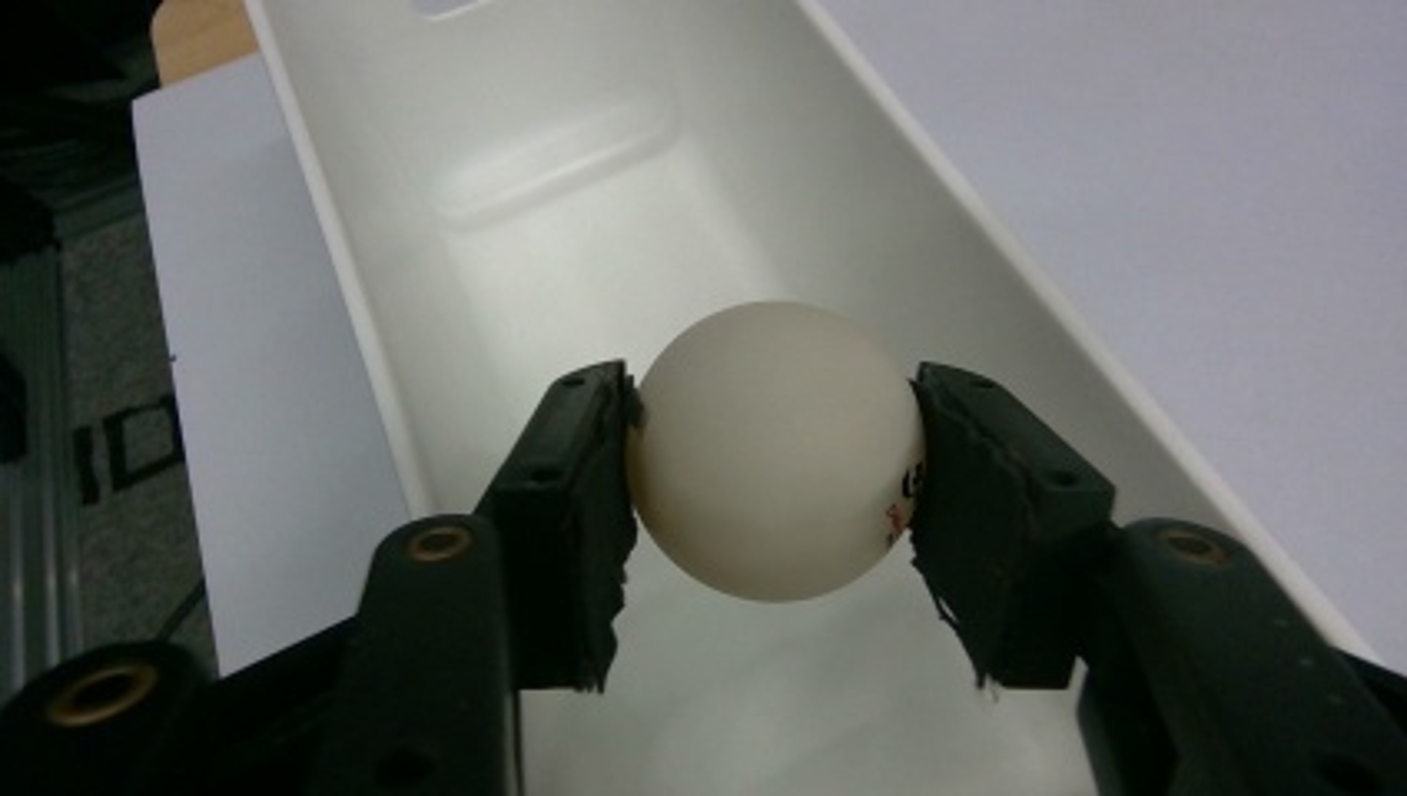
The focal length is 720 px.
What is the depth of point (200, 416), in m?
0.219
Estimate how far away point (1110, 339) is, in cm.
20.1
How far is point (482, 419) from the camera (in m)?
0.199
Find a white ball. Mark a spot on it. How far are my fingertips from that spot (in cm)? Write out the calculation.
Where the fingertips would meet: at (765, 446), depth ~ 11.4 cm
White ball: at (778, 519), depth ~ 8.5 cm
Forward = object depth - fingertip depth = 8.5 - 11.4 = -2.9 cm
Right of the fingertips ~ -0.1 cm
Down from the fingertips ~ 0.7 cm
Total distance = sqrt(forward**2 + right**2 + down**2) = sqrt((-2.9)**2 + (-0.1)**2 + 0.7**2) = 3.0 cm
